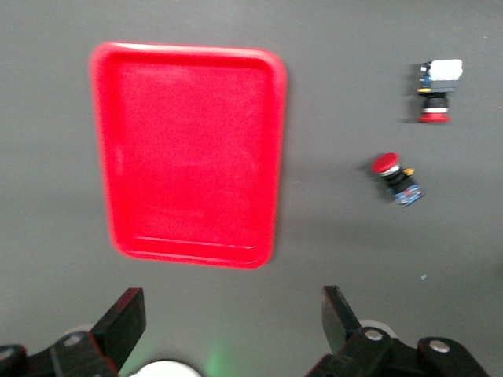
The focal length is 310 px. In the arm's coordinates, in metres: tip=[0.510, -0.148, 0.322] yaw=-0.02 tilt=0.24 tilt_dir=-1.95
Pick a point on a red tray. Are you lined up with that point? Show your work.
Red tray: at (189, 115)
Going straight down, the gripper lands at: (264, 170)
Offset right in the image ~ -0.111 m
Offset up in the image ~ 0.082 m
Image right, in the arm's axes = (cos(yaw), sin(yaw)) = (cos(-0.02), sin(-0.02)) = (1.000, -0.020)
Image up, in the arm's axes = (-sin(yaw), cos(yaw)) = (0.020, 1.000)
Move = offset right * image right + offset up * image up = -0.111 * (1.000, -0.020) + 0.082 * (0.020, 1.000) = (-0.109, 0.084) m
Target = tip + move = (0.510, -0.148) + (-0.109, 0.084) = (0.401, -0.064) m
Length of the move = sqrt((-0.109)**2 + 0.084**2) = 0.138 m
Lined up (within 0.02 m)? 0.138 >= 0.02, so no
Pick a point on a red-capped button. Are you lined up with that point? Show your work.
Red-capped button: at (388, 160)
Going straight down, the gripper lands at: (264, 170)
Offset right in the image ~ 0.177 m
Offset up in the image ~ 0.019 m
Image right, in the arm's axes = (cos(yaw), sin(yaw)) = (cos(-0.02), sin(-0.02)) = (1.000, -0.020)
Image up, in the arm's axes = (-sin(yaw), cos(yaw)) = (0.020, 1.000)
Move = offset right * image right + offset up * image up = 0.177 * (1.000, -0.020) + 0.019 * (0.020, 1.000) = (0.177, 0.015) m
Target = tip + move = (0.510, -0.148) + (0.177, 0.015) = (0.687, -0.133) m
Length of the move = sqrt(0.177**2 + 0.015**2) = 0.178 m
Lined up (within 0.02 m)? 0.178 >= 0.02, so no
